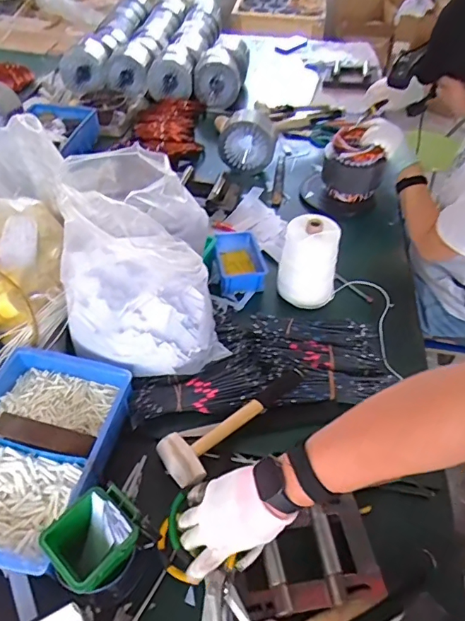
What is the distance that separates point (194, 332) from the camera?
73.2cm

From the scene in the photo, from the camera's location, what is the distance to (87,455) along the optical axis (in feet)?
2.071

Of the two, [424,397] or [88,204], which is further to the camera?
[88,204]

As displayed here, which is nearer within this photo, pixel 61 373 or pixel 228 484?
pixel 228 484

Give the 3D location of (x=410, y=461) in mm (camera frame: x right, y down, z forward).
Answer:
(159, 135, 409)

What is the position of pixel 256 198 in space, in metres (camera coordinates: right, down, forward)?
(0.064, -0.293, 1.198)

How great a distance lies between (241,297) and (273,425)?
0.983 feet

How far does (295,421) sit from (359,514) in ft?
0.582

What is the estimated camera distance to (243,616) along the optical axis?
0.538 metres

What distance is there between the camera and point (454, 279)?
1168 mm

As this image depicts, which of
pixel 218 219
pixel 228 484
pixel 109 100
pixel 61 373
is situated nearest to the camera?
pixel 228 484

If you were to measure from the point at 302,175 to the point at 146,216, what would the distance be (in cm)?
72.6

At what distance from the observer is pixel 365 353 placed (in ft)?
2.716

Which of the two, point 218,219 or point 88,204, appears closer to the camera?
point 88,204

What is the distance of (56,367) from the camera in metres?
0.746

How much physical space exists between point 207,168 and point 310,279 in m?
0.677

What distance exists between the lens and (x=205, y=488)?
0.579m

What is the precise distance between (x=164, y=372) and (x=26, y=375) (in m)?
0.226

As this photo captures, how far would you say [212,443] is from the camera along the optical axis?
0.717m

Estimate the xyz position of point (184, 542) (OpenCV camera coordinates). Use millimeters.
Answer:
(-61, 291, 574)

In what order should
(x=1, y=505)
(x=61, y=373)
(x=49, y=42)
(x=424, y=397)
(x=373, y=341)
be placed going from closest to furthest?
(x=424, y=397), (x=1, y=505), (x=61, y=373), (x=373, y=341), (x=49, y=42)

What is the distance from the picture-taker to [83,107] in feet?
4.669

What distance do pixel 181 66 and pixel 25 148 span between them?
0.923 metres
